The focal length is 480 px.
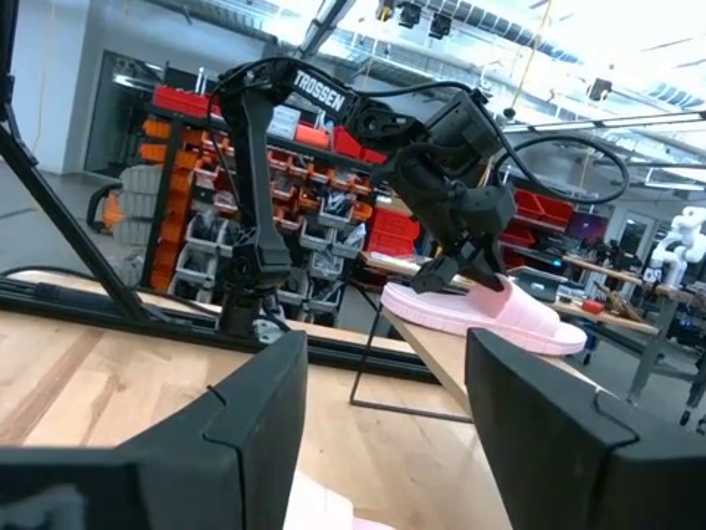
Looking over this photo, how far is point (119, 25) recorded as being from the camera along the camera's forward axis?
450.7 cm

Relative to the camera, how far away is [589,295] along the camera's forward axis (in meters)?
2.904

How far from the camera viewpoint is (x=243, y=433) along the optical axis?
61 mm

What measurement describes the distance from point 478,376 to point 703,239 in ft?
13.819

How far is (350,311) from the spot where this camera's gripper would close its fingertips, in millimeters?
3431

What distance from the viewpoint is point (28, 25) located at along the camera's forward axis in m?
4.215

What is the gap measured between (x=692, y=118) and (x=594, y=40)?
1345 millimetres

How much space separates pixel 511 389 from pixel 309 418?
1.679 ft

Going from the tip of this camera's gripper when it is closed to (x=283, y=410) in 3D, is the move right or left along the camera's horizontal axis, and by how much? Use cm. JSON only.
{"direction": "left", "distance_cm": 1.9}

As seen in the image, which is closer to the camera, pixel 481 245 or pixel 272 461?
pixel 272 461

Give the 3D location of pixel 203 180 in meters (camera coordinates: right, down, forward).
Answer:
(-0.755, -0.426, 2.365)

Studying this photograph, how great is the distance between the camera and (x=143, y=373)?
54.9cm

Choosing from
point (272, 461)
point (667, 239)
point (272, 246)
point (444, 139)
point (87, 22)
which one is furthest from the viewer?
point (87, 22)

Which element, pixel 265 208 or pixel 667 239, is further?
pixel 667 239

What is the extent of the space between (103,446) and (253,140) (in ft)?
1.444

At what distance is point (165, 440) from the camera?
58 mm

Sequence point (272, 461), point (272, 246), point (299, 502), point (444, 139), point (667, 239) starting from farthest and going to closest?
point (667, 239)
point (272, 246)
point (444, 139)
point (299, 502)
point (272, 461)

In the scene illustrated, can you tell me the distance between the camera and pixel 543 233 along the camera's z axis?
425.0cm

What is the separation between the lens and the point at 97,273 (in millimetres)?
620

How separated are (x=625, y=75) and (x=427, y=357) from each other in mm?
5236

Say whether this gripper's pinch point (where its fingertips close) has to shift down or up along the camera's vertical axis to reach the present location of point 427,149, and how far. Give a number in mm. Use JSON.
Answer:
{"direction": "up", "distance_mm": 148}

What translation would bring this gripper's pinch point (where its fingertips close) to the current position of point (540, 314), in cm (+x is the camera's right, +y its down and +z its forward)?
(20.1, 3.6, 42.4)

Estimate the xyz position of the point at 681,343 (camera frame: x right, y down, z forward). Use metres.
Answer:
(2.625, 0.630, 3.836)

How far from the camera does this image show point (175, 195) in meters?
2.379

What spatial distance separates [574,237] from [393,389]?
14.378 ft

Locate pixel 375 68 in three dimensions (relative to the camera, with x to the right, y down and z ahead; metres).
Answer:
(0.222, -1.956, 4.725)

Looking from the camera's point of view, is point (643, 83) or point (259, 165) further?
point (643, 83)
